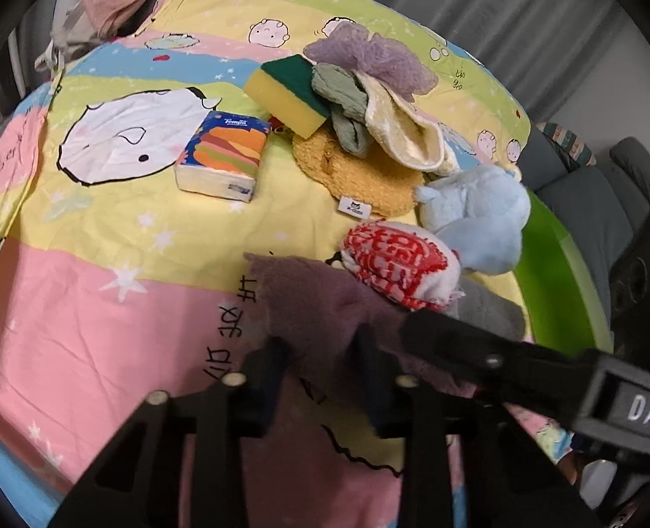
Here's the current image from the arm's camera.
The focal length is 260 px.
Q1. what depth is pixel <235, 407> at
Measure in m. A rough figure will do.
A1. 0.07 m

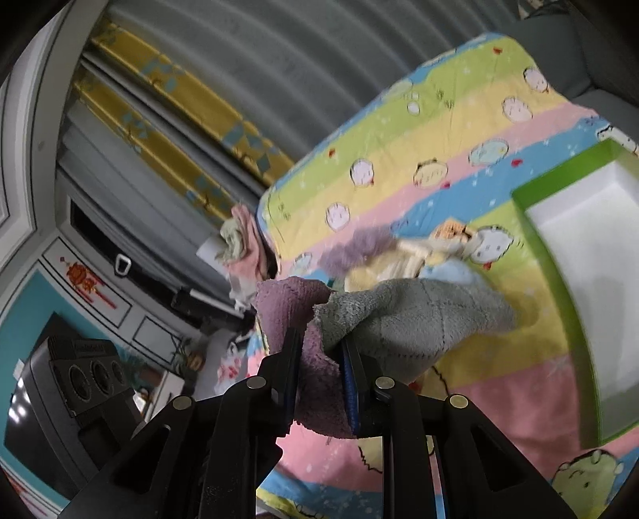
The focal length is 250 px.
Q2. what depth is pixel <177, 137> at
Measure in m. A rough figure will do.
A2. 0.93 m

